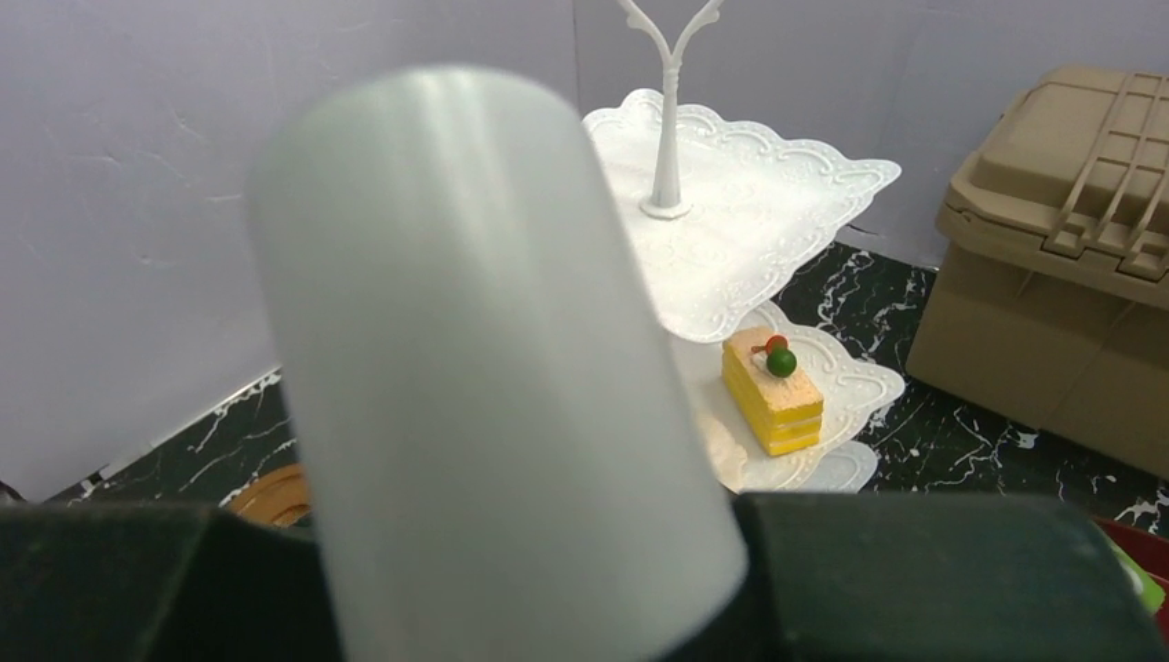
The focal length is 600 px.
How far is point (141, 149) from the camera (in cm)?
45.5
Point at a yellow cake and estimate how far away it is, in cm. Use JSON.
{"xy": [780, 400], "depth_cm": 28.9}
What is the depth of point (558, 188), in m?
0.080
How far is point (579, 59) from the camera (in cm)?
80.8
